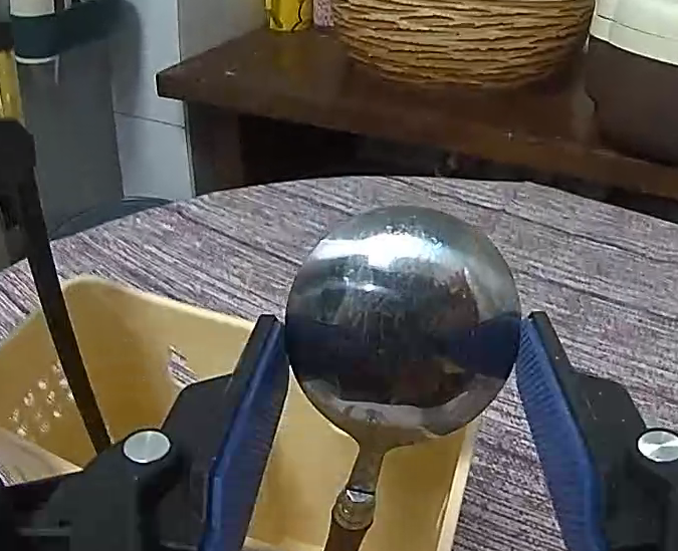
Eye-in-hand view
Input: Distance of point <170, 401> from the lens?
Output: 0.221 metres
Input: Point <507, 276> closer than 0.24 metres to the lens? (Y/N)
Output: Y
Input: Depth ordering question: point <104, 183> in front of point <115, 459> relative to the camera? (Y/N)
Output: N
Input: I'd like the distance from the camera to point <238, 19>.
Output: 0.997 metres
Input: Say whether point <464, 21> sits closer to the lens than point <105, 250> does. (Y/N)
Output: N
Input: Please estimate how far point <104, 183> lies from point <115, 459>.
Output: 1.071 metres
